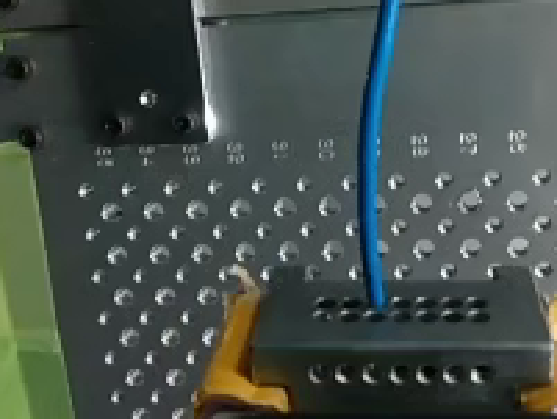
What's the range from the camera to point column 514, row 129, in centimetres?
32.8
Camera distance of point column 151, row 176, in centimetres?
37.6
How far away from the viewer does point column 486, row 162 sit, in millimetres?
334
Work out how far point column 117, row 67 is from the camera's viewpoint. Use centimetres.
36.4
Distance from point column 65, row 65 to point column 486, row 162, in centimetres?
18.4
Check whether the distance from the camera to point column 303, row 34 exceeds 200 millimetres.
Yep
